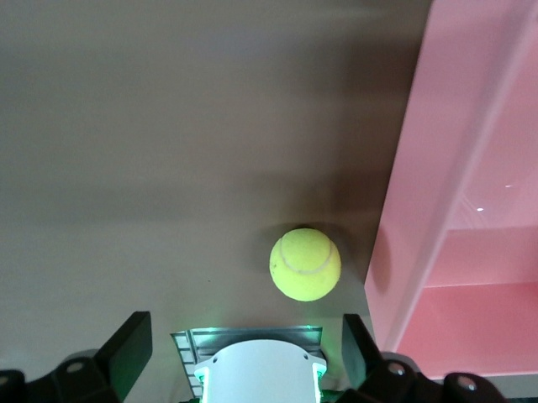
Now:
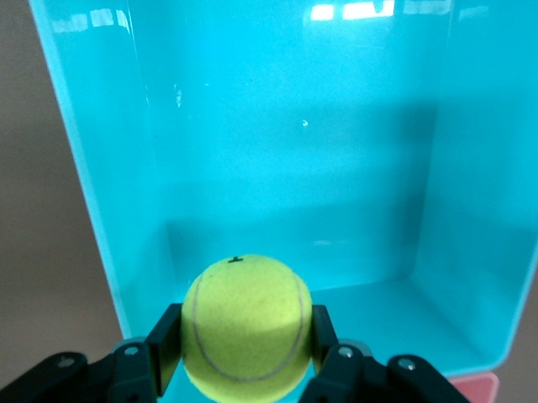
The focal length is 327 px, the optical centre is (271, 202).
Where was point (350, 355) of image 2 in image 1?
on the gripper
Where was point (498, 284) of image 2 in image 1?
out of view
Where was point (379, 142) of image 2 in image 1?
out of view
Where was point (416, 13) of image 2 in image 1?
out of view
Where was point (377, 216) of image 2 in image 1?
out of view
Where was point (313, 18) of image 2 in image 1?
out of view
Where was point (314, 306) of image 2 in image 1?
on the gripper
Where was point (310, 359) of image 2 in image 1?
on the gripper
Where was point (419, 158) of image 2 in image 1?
out of view
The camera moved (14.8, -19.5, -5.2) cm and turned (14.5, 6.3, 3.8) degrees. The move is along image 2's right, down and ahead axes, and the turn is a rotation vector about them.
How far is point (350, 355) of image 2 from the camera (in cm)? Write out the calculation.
Match in image 1: it moves with the camera, so can't triangulate
Depth ≈ 11.1 cm
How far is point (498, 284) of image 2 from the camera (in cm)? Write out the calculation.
Match in image 1: out of view, so can't triangulate
Depth ≈ 20.9 cm
